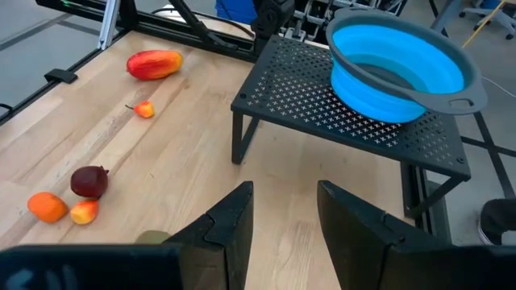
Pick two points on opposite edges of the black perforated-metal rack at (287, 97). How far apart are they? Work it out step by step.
Physical size ≈ 33.9 cm
Opposite edges: (238, 93), (467, 163)
Apparent size = √((467 − 238)² + (163 − 93)²) = 239 px
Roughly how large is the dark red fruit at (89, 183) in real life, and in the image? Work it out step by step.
Physical size ≈ 4.7 cm
Opposite edges: (89, 166), (89, 197)
Apparent size = 197 − 166 = 31 px
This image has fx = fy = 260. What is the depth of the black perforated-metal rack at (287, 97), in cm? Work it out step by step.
Depth = focal length × physical size ÷ apparent size = 260 × 33.9 ÷ 239 = 36.9 cm
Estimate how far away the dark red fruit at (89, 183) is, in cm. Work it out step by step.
Depth = focal length × physical size ÷ apparent size = 260 × 4.7 ÷ 31 = 39.4 cm
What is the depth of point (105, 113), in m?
0.529
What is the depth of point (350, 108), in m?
0.397
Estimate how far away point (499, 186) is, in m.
1.772
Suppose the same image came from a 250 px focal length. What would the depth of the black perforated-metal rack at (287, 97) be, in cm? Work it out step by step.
Depth = focal length × physical size ÷ apparent size = 250 × 33.9 ÷ 239 = 35.5 cm
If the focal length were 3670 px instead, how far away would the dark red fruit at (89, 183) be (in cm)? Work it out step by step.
Depth = focal length × physical size ÷ apparent size = 3670 × 4.7 ÷ 31 = 556.4 cm
